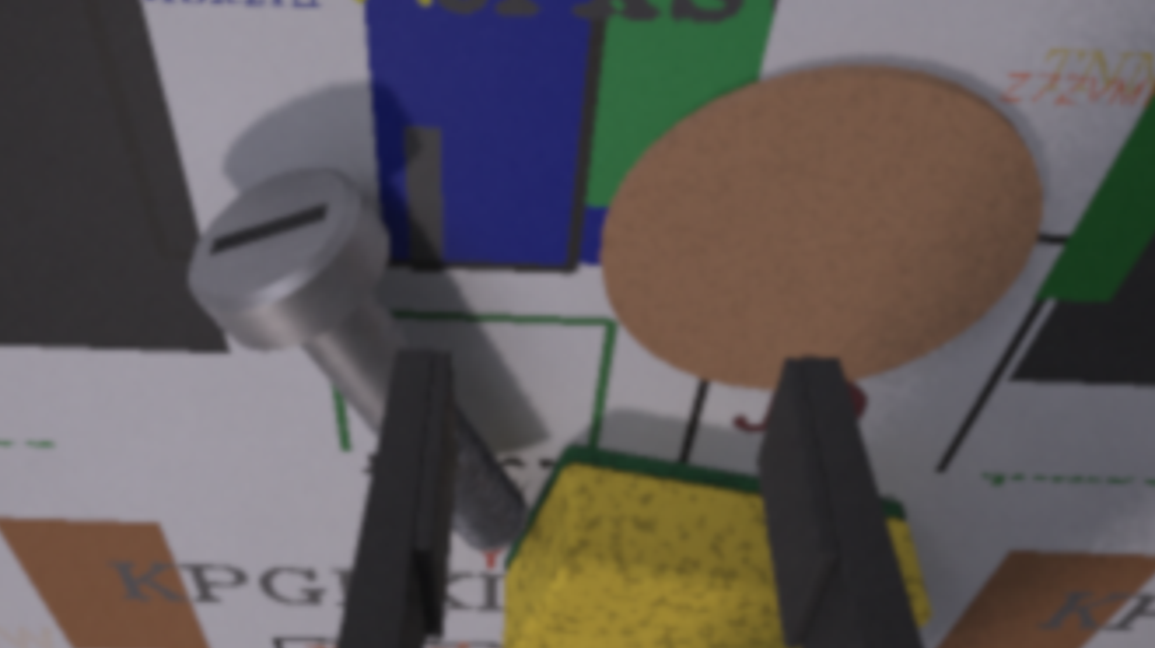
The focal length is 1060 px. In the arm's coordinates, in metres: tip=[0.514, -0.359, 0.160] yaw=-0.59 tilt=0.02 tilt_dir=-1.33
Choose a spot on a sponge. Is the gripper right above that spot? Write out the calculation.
Sponge: at (659, 579)
Spot straight below the gripper: (593, 84)
Gap right in the image ≈ 0.021 m
Gap up in the image ≈ -0.123 m
Image right, in the arm's axes = (cos(yaw), sin(yaw)) = (cos(-0.59), sin(-0.59)) = (0.831, -0.556)
Image up, in the arm's axes = (-sin(yaw), cos(yaw)) = (0.556, 0.831)
Move = gap right × image right + gap up × image up = 0.021 × (0.831, -0.556) + (-0.123) × (0.556, 0.831) = (-0.051, -0.114) m
Goal = tip + move = (0.514, -0.359) + (-0.051, -0.114) = (0.463, -0.473) m
Length of the move = √((-0.051)² + (-0.114)²) = 0.125 m
Lined up (within 0.02 m)? 0.125 ≥ 0.02, so no
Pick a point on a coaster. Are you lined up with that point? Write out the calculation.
Coaster: at (820, 225)
Spot straight below the gripper: (593, 84)
Gap right in the image ≈ 0.049 m
Gap up in the image ≈ -0.032 m
Image right, in the arm's axes = (cos(yaw), sin(yaw)) = (cos(-0.59), sin(-0.59)) = (0.831, -0.556)
Image up, in the arm's axes = (-sin(yaw), cos(yaw)) = (0.556, 0.831)
Move = gap right × image right + gap up × image up = 0.049 × (0.831, -0.556) + (-0.032) × (0.556, 0.831) = (0.023, -0.054) m
Goal = tip + move = (0.514, -0.359) + (0.023, -0.054) = (0.537, -0.413) m
Length of the move = √(0.023² + (-0.054)²) = 0.059 m
Lined up (within 0.02 m)? 0.059 ≥ 0.02, so no
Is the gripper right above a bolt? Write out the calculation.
Bolt: at (306, 285)
Spot straight below the gripper: (593, 84)
Gap right in the image ≈ -0.053 m
Gap up in the image ≈ -0.018 m
Image right, in the arm's axes = (cos(yaw), sin(yaw)) = (cos(-0.59), sin(-0.59)) = (0.831, -0.556)
Image up, in the arm's axes = (-sin(yaw), cos(yaw)) = (0.556, 0.831)
Move = gap right × image right + gap up × image up = -0.053 × (0.831, -0.556) + (-0.018) × (0.556, 0.831) = (-0.054, 0.015) m
Goal = tip + move = (0.514, -0.359) + (-0.054, 0.015) = (0.460, -0.344) m
Length of the move = √((-0.054)² + 0.015²) = 0.056 m
Lined up (within 0.02 m)? 0.056 ≥ 0.02, so no
